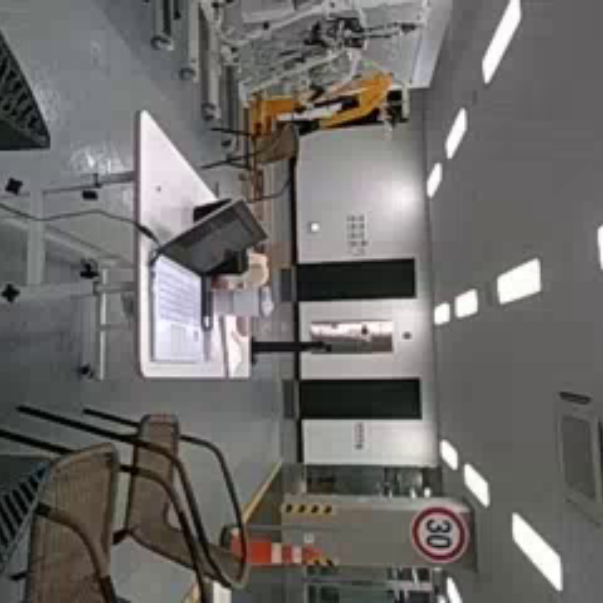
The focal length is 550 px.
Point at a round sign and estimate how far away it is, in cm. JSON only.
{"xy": [438, 528], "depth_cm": 437.6}
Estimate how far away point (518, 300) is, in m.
5.07
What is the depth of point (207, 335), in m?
1.60
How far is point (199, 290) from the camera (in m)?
1.54
